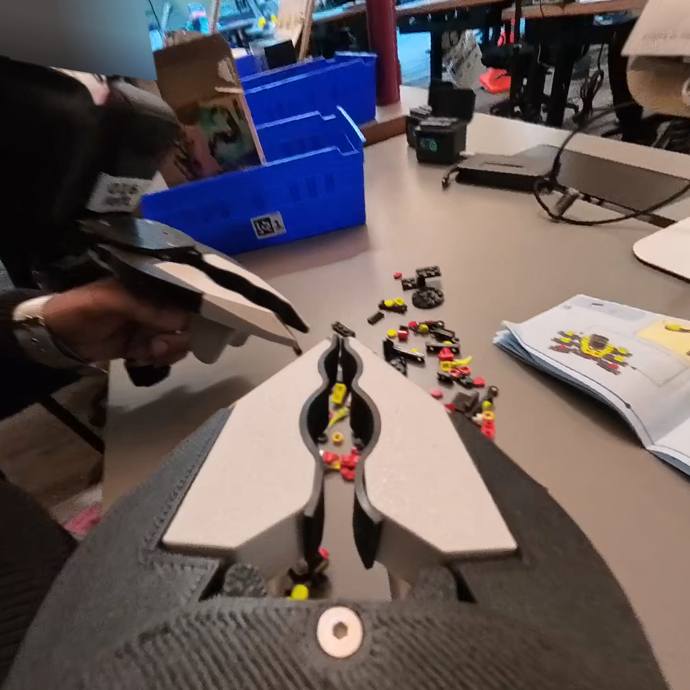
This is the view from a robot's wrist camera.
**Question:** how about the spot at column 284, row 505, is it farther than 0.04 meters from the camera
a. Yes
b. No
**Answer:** a.

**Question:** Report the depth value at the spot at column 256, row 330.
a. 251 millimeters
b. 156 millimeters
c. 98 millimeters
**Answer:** a.

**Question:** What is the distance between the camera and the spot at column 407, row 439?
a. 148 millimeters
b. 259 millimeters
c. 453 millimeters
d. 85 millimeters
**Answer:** d.

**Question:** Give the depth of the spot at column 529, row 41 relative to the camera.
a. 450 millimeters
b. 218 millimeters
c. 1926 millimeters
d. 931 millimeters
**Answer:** c.

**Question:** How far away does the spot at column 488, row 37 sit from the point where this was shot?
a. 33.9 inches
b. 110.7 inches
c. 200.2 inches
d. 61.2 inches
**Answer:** b.

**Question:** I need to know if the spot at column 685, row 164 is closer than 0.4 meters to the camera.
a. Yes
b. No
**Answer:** b.

